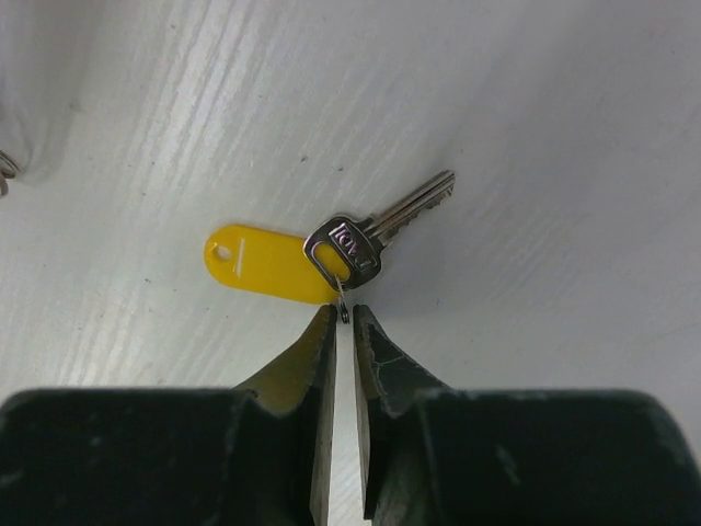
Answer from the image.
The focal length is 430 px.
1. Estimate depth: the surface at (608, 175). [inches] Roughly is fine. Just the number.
5
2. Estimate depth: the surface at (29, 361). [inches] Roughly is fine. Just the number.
7
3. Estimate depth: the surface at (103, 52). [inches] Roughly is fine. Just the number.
5
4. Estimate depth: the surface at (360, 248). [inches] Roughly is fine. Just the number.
5
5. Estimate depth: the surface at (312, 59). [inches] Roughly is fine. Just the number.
5
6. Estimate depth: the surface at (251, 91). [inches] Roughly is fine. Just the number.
5
